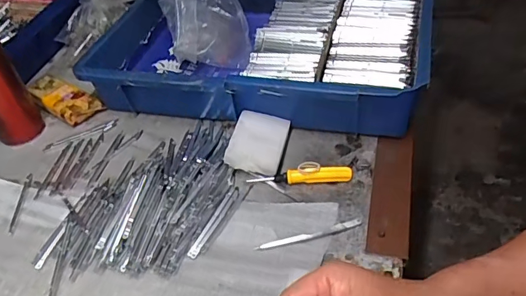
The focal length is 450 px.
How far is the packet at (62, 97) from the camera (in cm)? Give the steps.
Opposite edges: (34, 81), (92, 116)
Actual size parallel to the image plane ~ 9.4 cm
Size in pixels = sqrt((92 - 34)**2 + (116 - 81)**2) = 68 px
Distance from the camera = focal length * actual size / size in pixels = 450 * 9.4 / 68 = 62.2 cm
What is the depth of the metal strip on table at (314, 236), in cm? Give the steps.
Opposite edges: (255, 249), (361, 221)
Actual size parallel to the image plane ~ 10.9 cm
Size in pixels = sqrt((361 - 255)**2 + (249 - 221)**2) = 110 px
Distance from the camera = focal length * actual size / size in pixels = 450 * 10.9 / 110 = 44.6 cm
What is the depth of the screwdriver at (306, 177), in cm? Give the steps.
Opposite edges: (246, 180), (353, 175)
Actual size parallel to the image plane ~ 11.8 cm
Size in pixels = sqrt((353 - 246)**2 + (180 - 175)**2) = 107 px
Distance from the camera = focal length * actual size / size in pixels = 450 * 11.8 / 107 = 49.6 cm
